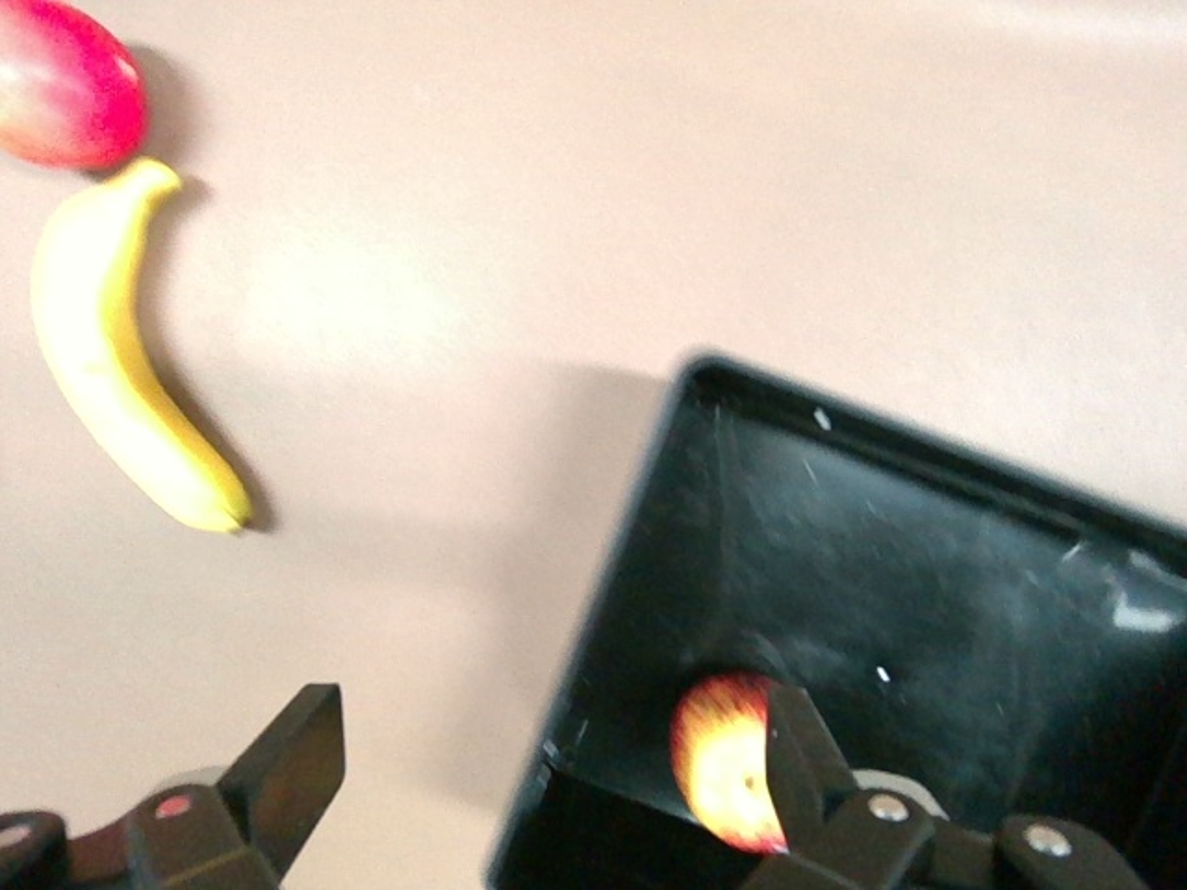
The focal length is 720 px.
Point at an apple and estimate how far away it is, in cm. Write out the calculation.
Location: (718, 724)
Edges: (716, 675), (733, 846)
Apparent size = sqrt((733 - 716)^2 + (846 - 675)^2) = 172 px
True size: about 7.6 cm
Depth = focal length * true size / apparent size = 720 * 7.6 / 172 = 31.8 cm
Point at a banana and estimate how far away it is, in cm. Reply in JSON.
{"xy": [93, 240], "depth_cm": 35.7}
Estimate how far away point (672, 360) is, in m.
0.368
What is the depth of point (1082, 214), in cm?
34.6
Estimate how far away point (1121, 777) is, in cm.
36.6
